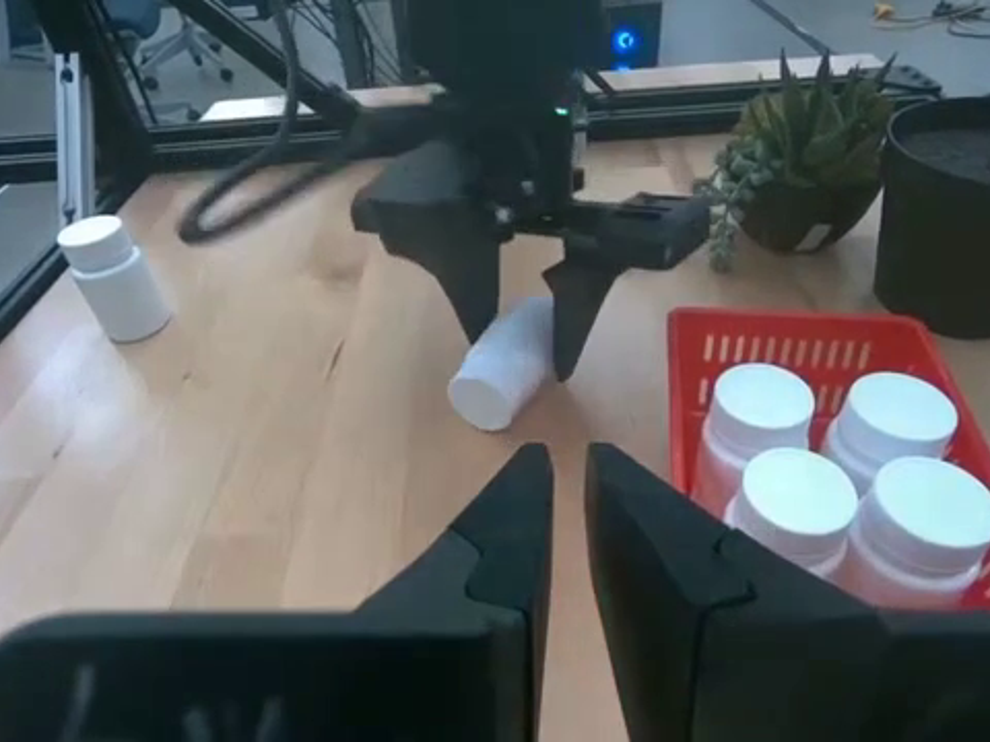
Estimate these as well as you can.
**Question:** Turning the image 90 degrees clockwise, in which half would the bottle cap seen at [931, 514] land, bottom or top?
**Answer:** bottom

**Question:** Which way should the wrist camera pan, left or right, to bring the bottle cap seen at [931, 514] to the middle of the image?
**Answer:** right

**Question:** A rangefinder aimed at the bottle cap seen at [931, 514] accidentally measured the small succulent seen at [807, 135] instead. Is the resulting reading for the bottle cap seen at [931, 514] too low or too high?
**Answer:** too high

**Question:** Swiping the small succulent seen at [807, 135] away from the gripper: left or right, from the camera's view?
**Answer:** right

